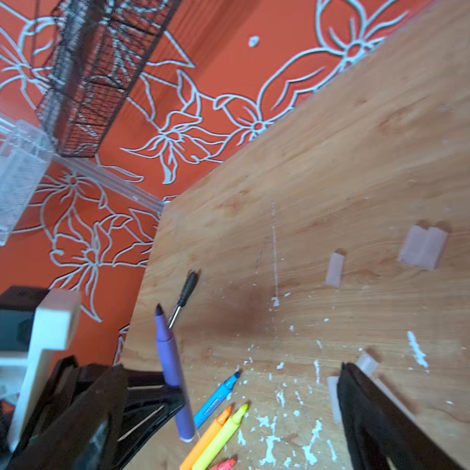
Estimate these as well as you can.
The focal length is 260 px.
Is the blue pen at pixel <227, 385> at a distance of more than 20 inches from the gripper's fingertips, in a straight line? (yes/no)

no

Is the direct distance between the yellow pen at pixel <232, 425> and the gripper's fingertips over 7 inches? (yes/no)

yes

